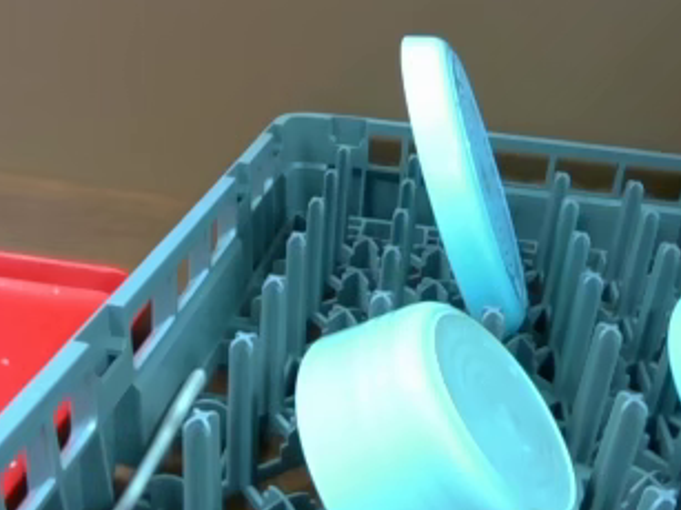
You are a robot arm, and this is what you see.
Relative to the camera, the white spoon located at <131, 486> sits at a depth of 0.314 m.
Measured in 3D, the distance from the white spoon located at <131, 486> to pixel <546, 468> is 0.175 m.
From the viewpoint of this photo, pixel <344, 402> is 0.243 m away.
The segment joining pixel <27, 200> and pixel <564, 125> has a length of 0.466 m.
